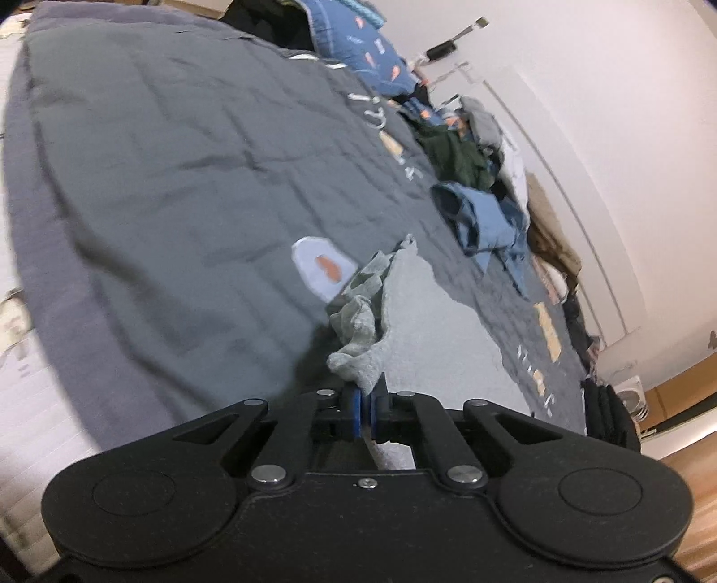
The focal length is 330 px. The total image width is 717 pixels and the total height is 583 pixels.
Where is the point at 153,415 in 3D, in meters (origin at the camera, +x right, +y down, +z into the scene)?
(-0.117, 0.065, 0.148)

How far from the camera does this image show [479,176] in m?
0.860

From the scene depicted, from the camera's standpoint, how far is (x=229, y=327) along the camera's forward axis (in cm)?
18.4

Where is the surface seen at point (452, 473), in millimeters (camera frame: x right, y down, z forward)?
(17, 36, 60)

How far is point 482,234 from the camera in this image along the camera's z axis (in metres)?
0.571

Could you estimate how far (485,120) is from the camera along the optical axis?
37.89 inches

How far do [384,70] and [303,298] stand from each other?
0.907m

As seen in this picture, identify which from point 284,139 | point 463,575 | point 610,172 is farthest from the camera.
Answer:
point 610,172

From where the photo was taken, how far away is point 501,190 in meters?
1.053

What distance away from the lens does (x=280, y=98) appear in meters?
0.356

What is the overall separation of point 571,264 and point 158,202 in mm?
1739

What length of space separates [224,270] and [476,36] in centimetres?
208.6

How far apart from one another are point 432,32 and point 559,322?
177.9cm

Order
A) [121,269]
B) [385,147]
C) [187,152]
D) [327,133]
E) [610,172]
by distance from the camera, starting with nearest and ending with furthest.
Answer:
[121,269], [187,152], [327,133], [385,147], [610,172]

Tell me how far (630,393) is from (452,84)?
6.950 ft

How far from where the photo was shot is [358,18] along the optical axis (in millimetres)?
723

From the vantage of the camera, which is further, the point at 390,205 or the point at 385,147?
the point at 385,147

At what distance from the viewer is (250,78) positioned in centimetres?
32.1

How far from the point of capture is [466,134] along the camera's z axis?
37.95 inches

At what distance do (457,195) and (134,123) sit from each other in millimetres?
500

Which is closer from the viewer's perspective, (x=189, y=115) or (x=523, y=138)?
(x=189, y=115)

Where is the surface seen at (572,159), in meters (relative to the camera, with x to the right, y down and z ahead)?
(1.115, -0.741, 1.464)

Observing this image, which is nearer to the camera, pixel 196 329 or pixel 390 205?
pixel 196 329
